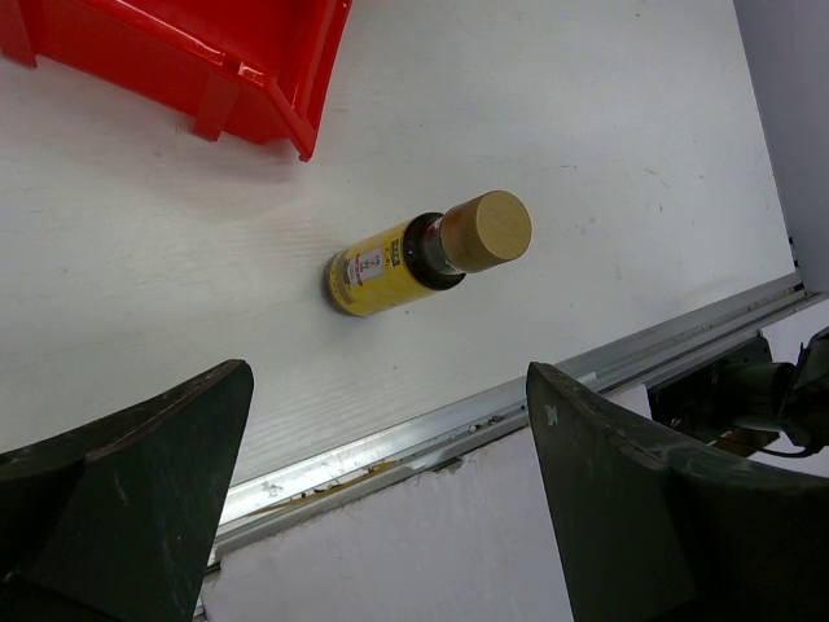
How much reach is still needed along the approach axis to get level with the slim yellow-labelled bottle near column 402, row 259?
I'd say 3.4 inches.
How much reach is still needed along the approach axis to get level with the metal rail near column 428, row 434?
I'd say 3.0 inches.
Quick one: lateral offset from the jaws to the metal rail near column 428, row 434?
Just about 0.8 inches to the right.
